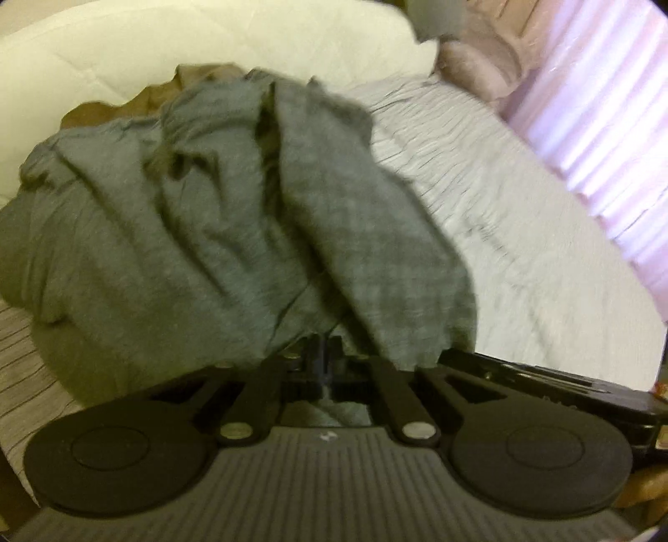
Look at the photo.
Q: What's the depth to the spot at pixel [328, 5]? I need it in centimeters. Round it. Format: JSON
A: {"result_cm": 47}
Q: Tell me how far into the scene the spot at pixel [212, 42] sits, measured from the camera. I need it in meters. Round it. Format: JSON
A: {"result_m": 0.33}
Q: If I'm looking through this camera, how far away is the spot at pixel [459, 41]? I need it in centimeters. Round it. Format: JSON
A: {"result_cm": 90}
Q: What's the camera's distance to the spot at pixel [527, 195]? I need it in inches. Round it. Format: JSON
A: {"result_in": 27}
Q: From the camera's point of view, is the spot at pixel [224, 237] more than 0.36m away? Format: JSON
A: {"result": false}
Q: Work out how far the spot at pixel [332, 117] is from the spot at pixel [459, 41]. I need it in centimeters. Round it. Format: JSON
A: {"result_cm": 118}
